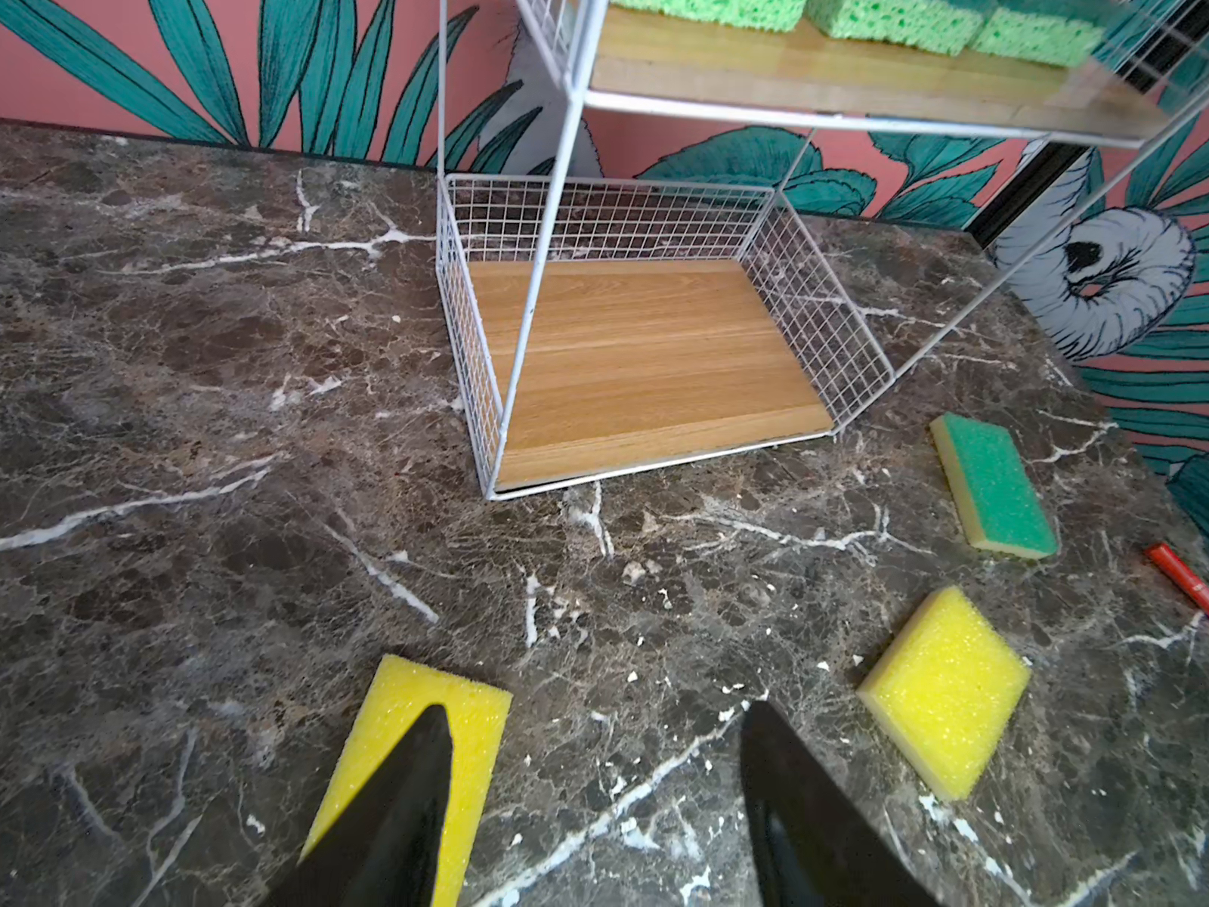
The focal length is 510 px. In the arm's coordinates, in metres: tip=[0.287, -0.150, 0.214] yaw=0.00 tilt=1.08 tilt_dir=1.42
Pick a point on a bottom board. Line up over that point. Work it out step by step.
Bottom board: at (660, 373)
Spot straight below the gripper: (483, 780)
Offset right in the image ≈ 0.112 m
Offset up in the image ≈ 0.258 m
Image right, in the arm's axes = (cos(yaw), sin(yaw)) = (cos(0.00), sin(0.00)) = (1.000, 0.000)
Image up, in the arm's axes = (-sin(yaw), cos(yaw)) = (0.000, 1.000)
Move = offset right · image right + offset up · image up = 0.112 · (1.000, 0.000) + 0.258 · (0.000, 1.000) = (0.112, 0.258) m
Goal = tip + move = (0.287, -0.150) + (0.112, 0.258) = (0.399, 0.108) m
Distance to move = √(0.112² + 0.258²) = 0.281 m
Lined up before moving (within 0.02 m)? 0.281 ≥ 0.02, so no
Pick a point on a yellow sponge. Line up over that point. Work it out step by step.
Yellow sponge: at (941, 691)
Spot straight below the gripper: (483, 780)
Offset right in the image ≈ 0.284 m
Offset up in the image ≈ 0.044 m
Image right, in the arm's axes = (cos(yaw), sin(yaw)) = (cos(0.00), sin(0.00)) = (1.000, 0.000)
Image up, in the arm's axes = (-sin(yaw), cos(yaw)) = (0.000, 1.000)
Move = offset right · image right + offset up · image up = 0.284 · (1.000, 0.000) + 0.044 · (0.000, 1.000) = (0.284, 0.044) m
Goal = tip + move = (0.287, -0.150) + (0.284, 0.044) = (0.571, -0.106) m
Distance to move = √(0.284² + 0.044²) = 0.287 m
Lined up before moving (within 0.02 m)? 0.287 ≥ 0.02, so no
